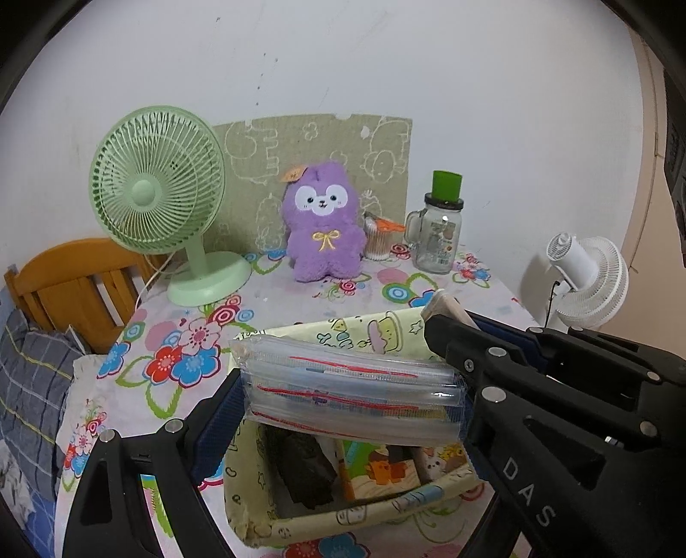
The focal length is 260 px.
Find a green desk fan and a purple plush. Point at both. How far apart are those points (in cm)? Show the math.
Green desk fan: pixel (158, 179), depth: about 23.6 cm
Purple plush: pixel (320, 206), depth: about 42.2 cm
Gap in the image plane: about 18.6 cm
Depth gap = 42.2 - 23.6 = 18.6 cm
Distance = sqrt(gap in the image plane^2 + depth gap^2) = sqrt(18.6^2 + 18.6^2) = 26.3 cm
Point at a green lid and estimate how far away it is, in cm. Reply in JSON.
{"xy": [446, 183], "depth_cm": 38.7}
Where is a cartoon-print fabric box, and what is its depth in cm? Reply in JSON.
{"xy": [253, 518], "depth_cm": 10.0}
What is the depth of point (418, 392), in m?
0.094
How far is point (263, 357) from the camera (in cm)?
10.3
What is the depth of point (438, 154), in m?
0.478
